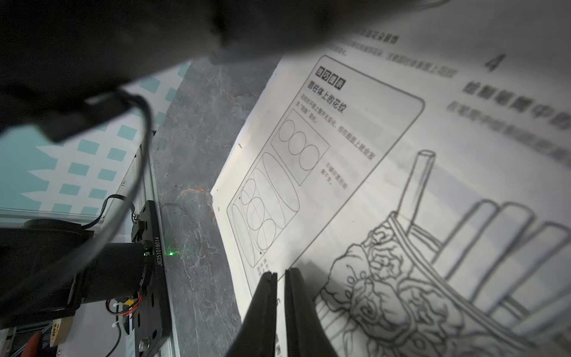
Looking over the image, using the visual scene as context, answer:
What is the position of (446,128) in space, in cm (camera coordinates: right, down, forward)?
(6.1, -1.5, 7.4)

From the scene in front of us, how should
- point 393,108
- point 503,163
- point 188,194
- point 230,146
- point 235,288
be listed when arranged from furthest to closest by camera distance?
1. point 188,194
2. point 230,146
3. point 235,288
4. point 393,108
5. point 503,163

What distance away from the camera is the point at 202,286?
20.0 cm

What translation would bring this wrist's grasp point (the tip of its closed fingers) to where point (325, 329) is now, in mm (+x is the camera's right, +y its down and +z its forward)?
(22, 24, 8)

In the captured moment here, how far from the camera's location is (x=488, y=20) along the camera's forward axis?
2.81 inches

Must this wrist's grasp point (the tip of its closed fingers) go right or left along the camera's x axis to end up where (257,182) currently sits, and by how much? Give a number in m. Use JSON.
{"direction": "left", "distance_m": 0.020}

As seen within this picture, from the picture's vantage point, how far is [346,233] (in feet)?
0.324

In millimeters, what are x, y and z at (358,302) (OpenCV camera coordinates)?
(36, 56, 93)

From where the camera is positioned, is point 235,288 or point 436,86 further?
point 235,288

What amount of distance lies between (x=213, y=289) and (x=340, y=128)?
17.5 centimetres

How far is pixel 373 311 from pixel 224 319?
133 millimetres

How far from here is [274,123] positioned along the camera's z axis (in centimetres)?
16.0

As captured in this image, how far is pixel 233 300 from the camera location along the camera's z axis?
167mm

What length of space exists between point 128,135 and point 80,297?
1.153 ft

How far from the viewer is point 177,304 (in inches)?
8.68

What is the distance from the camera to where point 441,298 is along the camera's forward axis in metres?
0.071

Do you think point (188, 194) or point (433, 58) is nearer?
point (433, 58)

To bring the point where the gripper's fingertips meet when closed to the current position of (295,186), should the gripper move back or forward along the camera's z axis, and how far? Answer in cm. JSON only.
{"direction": "forward", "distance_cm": 3.3}

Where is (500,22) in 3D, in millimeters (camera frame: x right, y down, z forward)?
(76, -49, 69)

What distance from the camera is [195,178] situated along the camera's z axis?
263mm

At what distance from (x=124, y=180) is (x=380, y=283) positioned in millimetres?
592

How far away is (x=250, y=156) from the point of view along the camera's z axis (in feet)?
0.598

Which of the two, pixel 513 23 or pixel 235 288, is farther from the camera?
pixel 235 288

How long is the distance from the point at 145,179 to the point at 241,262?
0.331m

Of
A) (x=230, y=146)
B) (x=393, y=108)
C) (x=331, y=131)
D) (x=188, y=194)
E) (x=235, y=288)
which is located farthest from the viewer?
(x=188, y=194)

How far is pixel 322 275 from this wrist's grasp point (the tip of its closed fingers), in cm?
2.5

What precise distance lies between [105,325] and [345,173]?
0.470m
